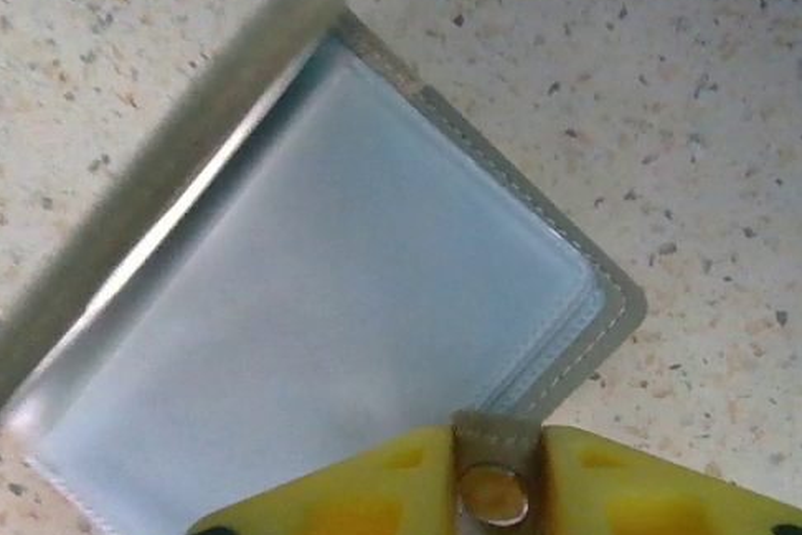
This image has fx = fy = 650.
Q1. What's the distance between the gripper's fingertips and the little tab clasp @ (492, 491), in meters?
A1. 0.008 meters

